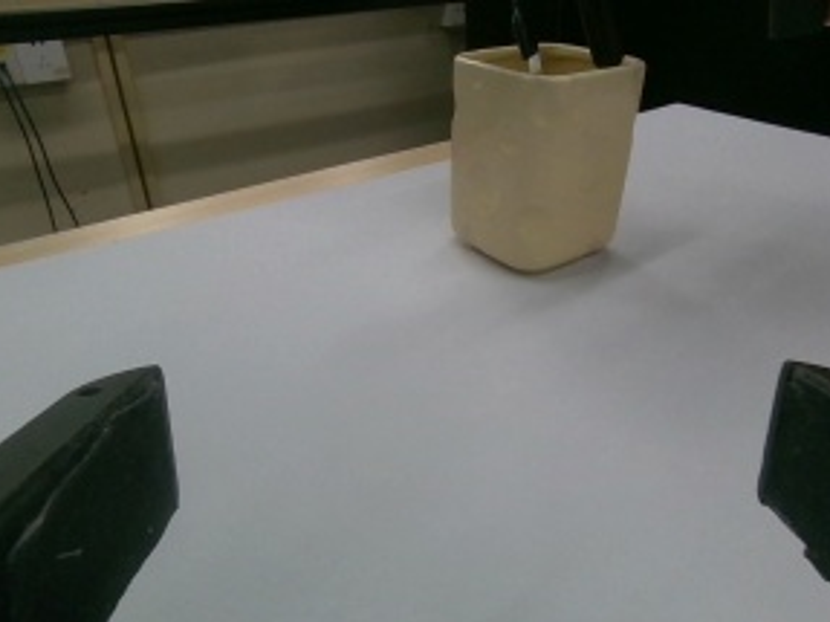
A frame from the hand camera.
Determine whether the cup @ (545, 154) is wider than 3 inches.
Yes.
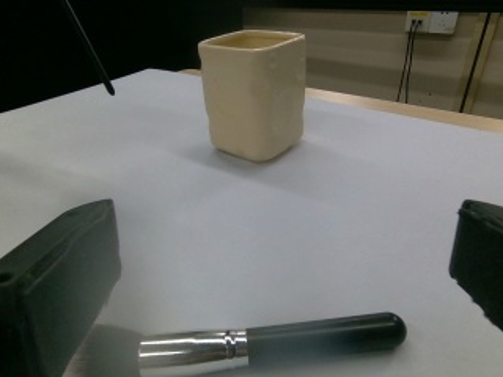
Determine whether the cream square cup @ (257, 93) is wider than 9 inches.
No.
